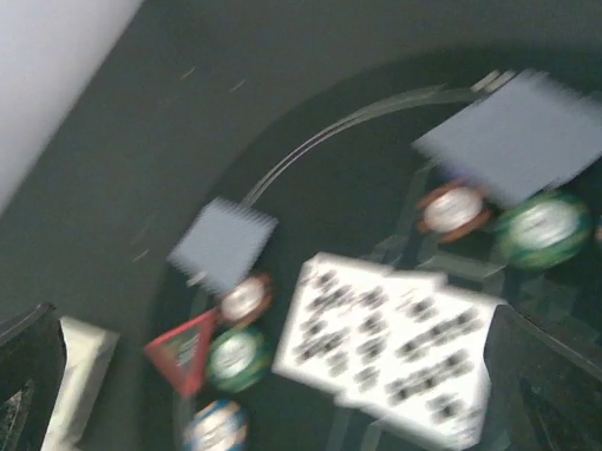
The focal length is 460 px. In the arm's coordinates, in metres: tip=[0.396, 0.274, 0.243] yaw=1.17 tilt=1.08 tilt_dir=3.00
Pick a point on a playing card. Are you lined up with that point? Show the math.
Playing card: at (430, 393)
Going straight down, the gripper lands at: (446, 416)
Error right in the picture: about -0.006 m
Error up in the picture: about 0.013 m
Picture right, in the arm's axes = (cos(yaw), sin(yaw)) = (cos(1.17), sin(1.17)) = (0.390, 0.921)
Picture up, in the arm's axes = (-sin(yaw), cos(yaw)) = (-0.921, 0.390)
Move = error right * picture right + error up * picture up = -0.006 * (0.390, 0.921) + 0.013 * (-0.921, 0.390) = (-0.014, 0.000) m
Goal = tip + move = (0.396, 0.274) + (-0.014, 0.000) = (0.382, 0.274) m
Distance to move = sqrt((-0.014)^2 + 0.000^2) = 0.014 m
Lined up (within 0.02 m)? 0.014 < 0.02, so yes
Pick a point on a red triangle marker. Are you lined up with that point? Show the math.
Red triangle marker: at (178, 350)
Going straight down, the gripper lands at: (446, 416)
Error right in the picture: about -0.192 m
Error up in the picture: about 0.052 m
Picture right, in the arm's axes = (cos(yaw), sin(yaw)) = (cos(1.17), sin(1.17)) = (0.390, 0.921)
Picture up, in the arm's axes = (-sin(yaw), cos(yaw)) = (-0.921, 0.390)
Move = error right * picture right + error up * picture up = -0.192 * (0.390, 0.921) + 0.052 * (-0.921, 0.390) = (-0.123, -0.157) m
Goal = tip + move = (0.396, 0.274) + (-0.123, -0.157) = (0.273, 0.117) m
Distance to move = sqrt((-0.123)^2 + (-0.157)^2) = 0.199 m
Lined up (within 0.02 m)? 0.199 >= 0.02, so no
